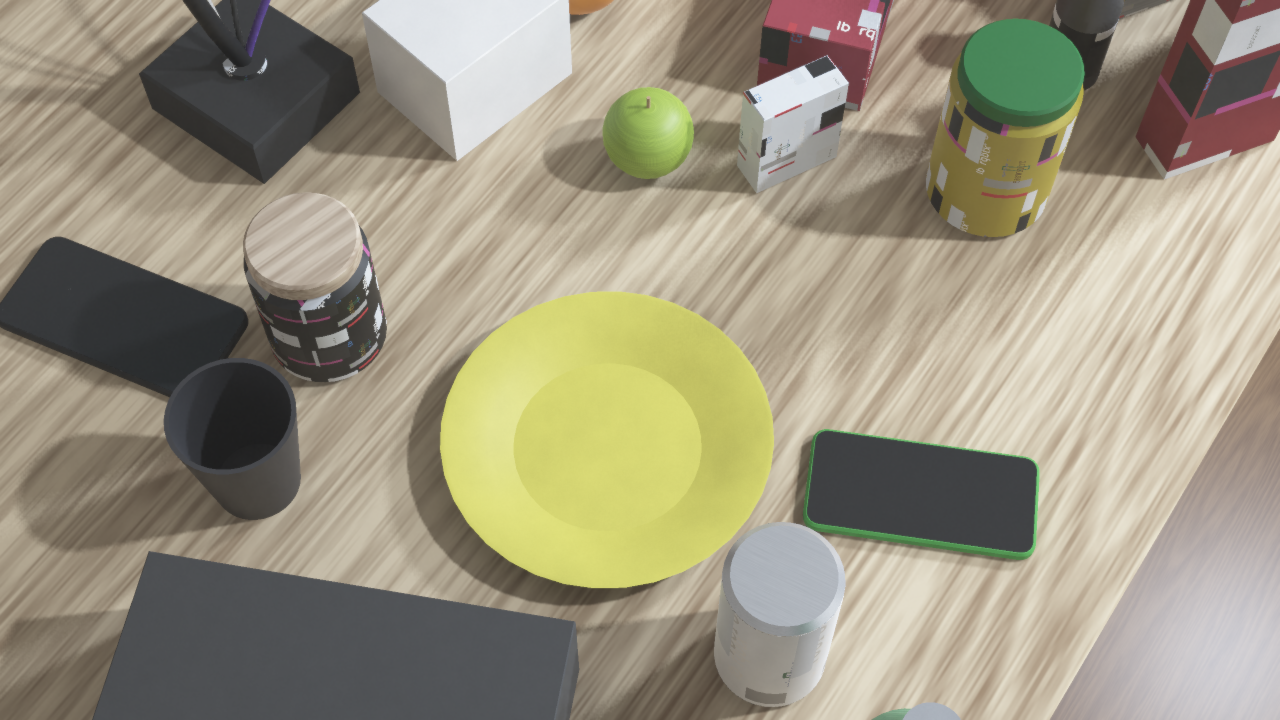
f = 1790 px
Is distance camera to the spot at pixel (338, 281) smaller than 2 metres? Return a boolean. true
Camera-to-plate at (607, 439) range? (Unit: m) approx. 1.128 metres
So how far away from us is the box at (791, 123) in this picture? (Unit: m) approx. 1.175 metres
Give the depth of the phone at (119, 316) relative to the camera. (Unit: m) approx. 1.167 metres
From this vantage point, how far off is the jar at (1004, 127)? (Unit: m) approx. 1.106 metres
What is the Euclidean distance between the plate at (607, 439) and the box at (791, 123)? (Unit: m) approx. 0.242 metres
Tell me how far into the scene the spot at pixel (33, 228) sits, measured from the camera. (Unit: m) approx. 1.211 metres
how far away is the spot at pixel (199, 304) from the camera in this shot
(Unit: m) approx. 1.172 metres
